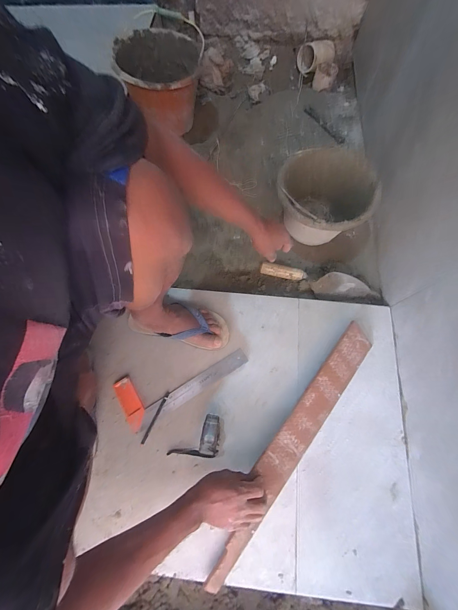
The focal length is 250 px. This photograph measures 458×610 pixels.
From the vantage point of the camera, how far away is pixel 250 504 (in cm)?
43.7

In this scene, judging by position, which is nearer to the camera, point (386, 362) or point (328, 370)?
point (328, 370)

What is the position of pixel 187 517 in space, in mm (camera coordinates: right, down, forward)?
(-68, 350, 413)

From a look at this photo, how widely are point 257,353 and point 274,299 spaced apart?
0.151 m

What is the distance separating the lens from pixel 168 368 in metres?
0.608

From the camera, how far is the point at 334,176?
72.1 cm

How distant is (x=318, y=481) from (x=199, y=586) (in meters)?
0.316

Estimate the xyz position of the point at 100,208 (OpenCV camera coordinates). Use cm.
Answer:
(-9.4, -7.0, 18.4)

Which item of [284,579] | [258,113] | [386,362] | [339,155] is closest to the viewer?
[284,579]

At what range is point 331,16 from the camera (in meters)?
1.009

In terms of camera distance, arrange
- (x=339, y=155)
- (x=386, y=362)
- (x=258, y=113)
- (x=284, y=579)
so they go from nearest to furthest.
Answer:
1. (x=284, y=579)
2. (x=386, y=362)
3. (x=339, y=155)
4. (x=258, y=113)

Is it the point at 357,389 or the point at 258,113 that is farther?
the point at 258,113

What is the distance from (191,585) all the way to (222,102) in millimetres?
1542

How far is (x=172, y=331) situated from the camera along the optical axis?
1.913 ft

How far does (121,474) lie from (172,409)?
6.45 inches

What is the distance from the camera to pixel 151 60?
2.915ft

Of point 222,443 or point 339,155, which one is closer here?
point 222,443

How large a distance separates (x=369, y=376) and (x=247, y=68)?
4.384 feet

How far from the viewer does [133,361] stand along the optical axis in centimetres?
61.7

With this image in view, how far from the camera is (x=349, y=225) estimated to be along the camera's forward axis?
0.600m

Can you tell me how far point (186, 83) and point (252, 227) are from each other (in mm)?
584

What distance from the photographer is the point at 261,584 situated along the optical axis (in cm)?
48.3

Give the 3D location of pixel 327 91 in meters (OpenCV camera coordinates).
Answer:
(0.418, -0.908, 1.066)
